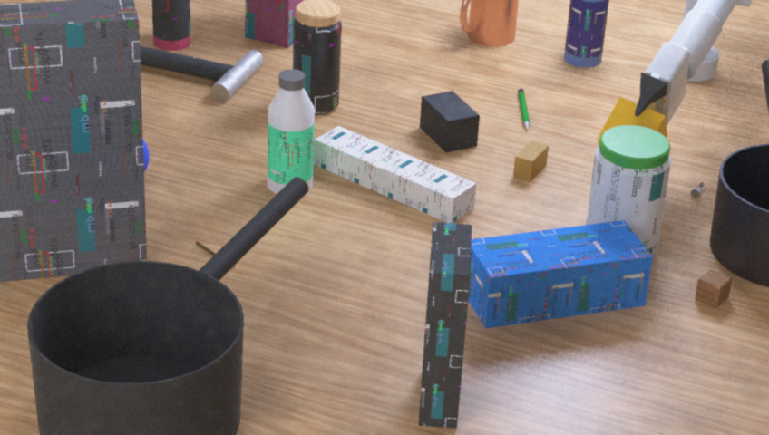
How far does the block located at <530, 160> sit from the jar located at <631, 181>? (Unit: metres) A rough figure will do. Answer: about 0.2 meters
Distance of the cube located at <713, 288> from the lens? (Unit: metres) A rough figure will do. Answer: about 1.8 meters
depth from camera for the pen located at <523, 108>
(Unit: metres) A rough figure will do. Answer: about 2.2 meters
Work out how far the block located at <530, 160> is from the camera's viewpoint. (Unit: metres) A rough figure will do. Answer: about 2.0 meters
